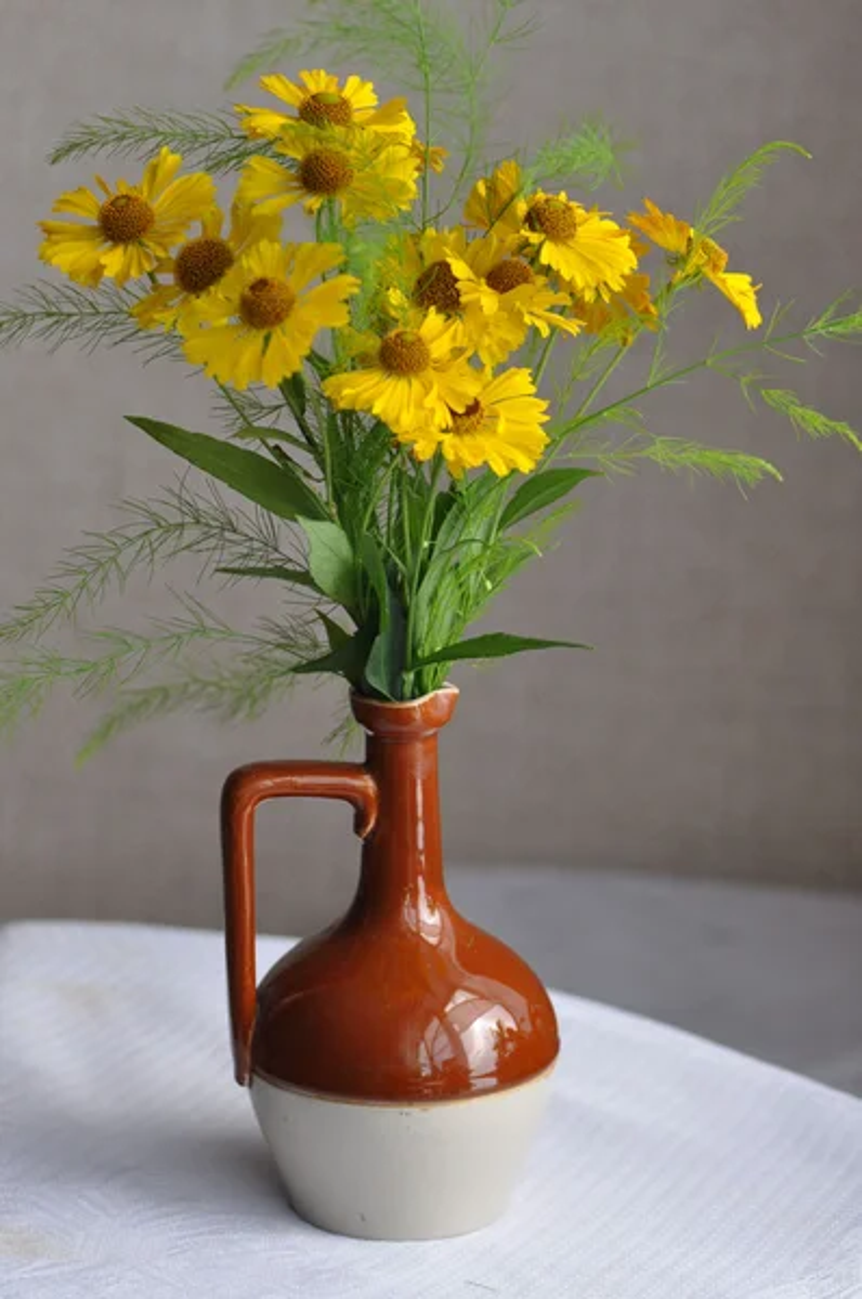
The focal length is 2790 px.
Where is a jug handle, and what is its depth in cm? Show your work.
Position in the image: (243, 862)
Opposite edges: (239, 1083), (304, 763)
Size in pixels = sqrt((304 - 239)**2 + (1083 - 763)**2) = 327 px
Real size ~ 12.2 cm
Distance = focal length * real size / size in pixels = 2790 * 12.2 / 327 = 104.1 cm
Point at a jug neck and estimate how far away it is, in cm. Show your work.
Position in the image: (403, 810)
Opposite edges: (401, 923), (408, 702)
Size in pixels = sqrt((408 - 401)**2 + (923 - 702)**2) = 221 px
Real size ~ 8.3 cm
Distance = focal length * real size / size in pixels = 2790 * 8.3 / 221 = 104.8 cm
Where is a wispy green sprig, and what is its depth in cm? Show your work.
Position in the image: (204, 693)
Opposite edges: (87, 737), (317, 650)
Size in pixels = sqrt((317 - 87)**2 + (737 - 650)**2) = 246 px
Real size ~ 9.3 cm
Distance = focal length * real size / size in pixels = 2790 * 9.3 / 246 = 105.5 cm
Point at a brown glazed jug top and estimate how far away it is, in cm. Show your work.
Position in the image: (401, 955)
Opposite edges: (401, 704), (401, 1098)
Size in pixels = 1098 - 704 = 394 px
Real size ~ 14.5 cm
Distance = focal length * real size / size in pixels = 2790 * 14.5 / 394 = 102.7 cm
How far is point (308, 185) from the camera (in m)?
0.981
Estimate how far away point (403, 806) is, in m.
1.042
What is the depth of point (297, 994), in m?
1.025
